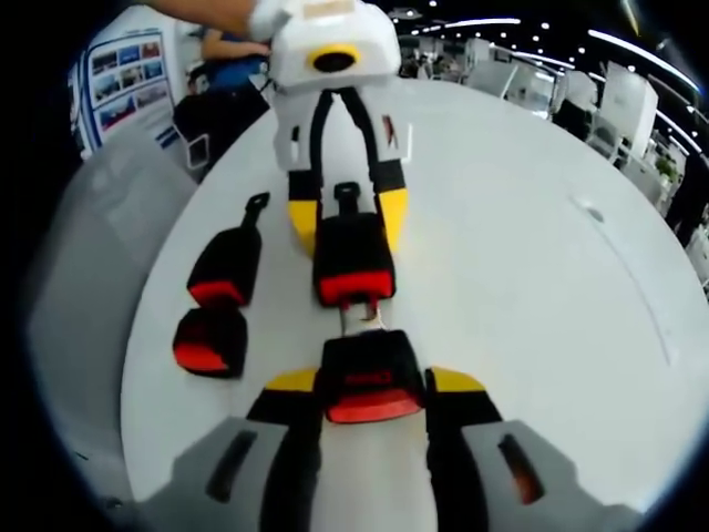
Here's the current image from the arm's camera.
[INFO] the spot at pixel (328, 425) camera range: 11 centimetres
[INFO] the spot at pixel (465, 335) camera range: 14 centimetres
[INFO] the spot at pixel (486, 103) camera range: 66 centimetres
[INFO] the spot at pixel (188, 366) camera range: 11 centimetres
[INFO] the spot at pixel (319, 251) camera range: 16 centimetres
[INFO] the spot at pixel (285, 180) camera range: 28 centimetres
